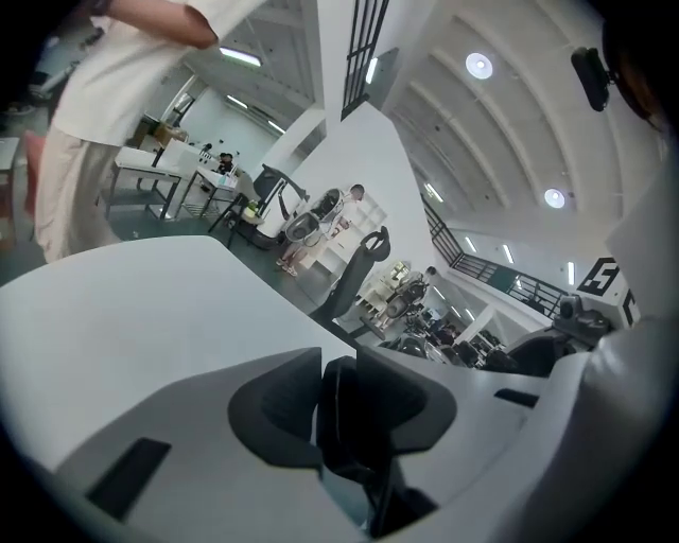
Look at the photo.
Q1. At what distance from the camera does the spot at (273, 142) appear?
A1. about 16.3 ft

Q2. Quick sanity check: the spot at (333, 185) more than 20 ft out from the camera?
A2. no

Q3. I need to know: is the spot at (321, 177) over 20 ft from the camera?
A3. no

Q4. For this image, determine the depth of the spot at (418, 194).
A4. about 10.9 ft

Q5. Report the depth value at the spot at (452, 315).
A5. about 18.0 ft

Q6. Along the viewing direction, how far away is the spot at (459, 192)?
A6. about 18.1 ft

